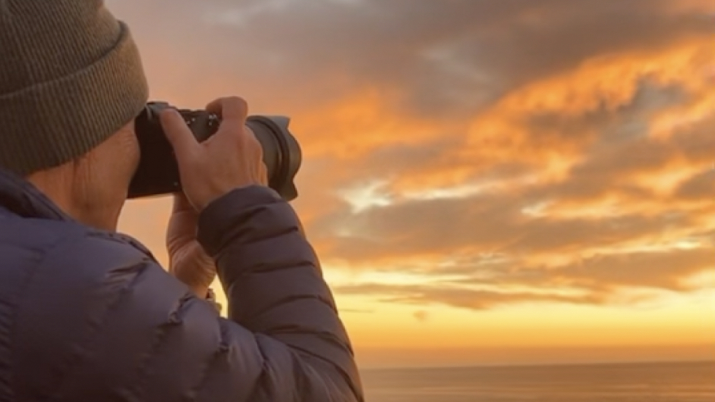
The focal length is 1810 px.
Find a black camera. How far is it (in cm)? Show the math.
Position in the image: (203, 128)
Edges: (141, 151), (300, 151)
Apparent size = 300 - 141 = 159 px
Actual size ≈ 18.0 cm
Distance from the camera = focal length * actual size / apparent size = 1810 * 18.0 / 159 = 204.9 cm
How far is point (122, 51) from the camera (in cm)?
192.7
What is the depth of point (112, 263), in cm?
174.1
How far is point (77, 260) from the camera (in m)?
1.737
